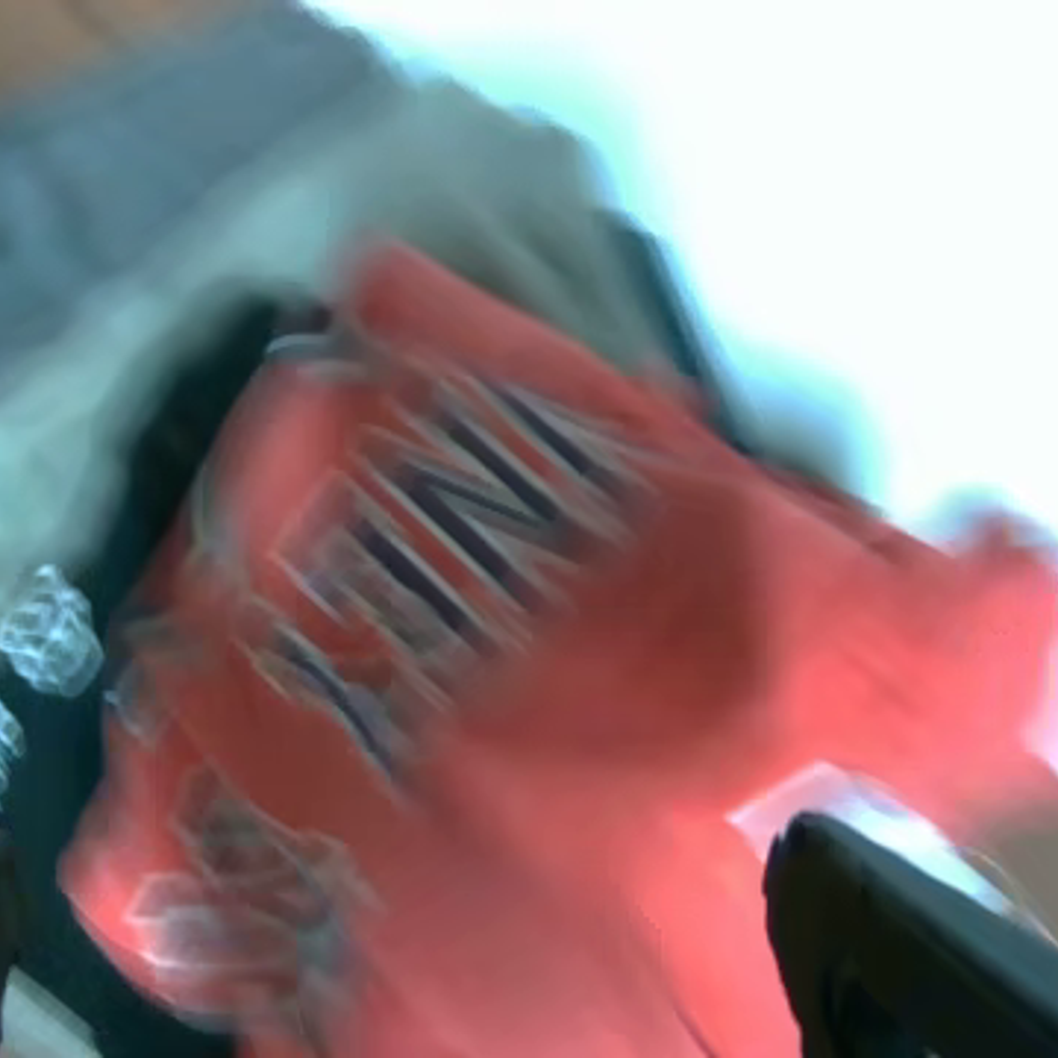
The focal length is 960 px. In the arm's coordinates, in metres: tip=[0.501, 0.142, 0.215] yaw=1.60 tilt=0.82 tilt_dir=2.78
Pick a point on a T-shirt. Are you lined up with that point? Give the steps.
T-shirt: at (518, 630)
Going straight down, the gripper lands at: (182, 840)
Error right in the image ≈ 0.059 m
Error up in the image ≈ 0.042 m
Image right, in the arm's axes = (cos(yaw), sin(yaw)) = (cos(1.60), sin(1.60)) = (-0.029, 1.000)
Image up, in the arm's axes = (-sin(yaw), cos(yaw)) = (-1.000, -0.029)
Move = error right * image right + error up * image up = 0.059 * (-0.029, 1.000) + 0.042 * (-1.000, -0.029) = (-0.044, 0.058) m
Target = tip + move = (0.501, 0.142) + (-0.044, 0.058) = (0.457, 0.200) m
Distance to move = sqrt((-0.044)^2 + 0.058^2) = 0.073 m
Lined up (within 0.02 m)? 0.073 >= 0.02, so no
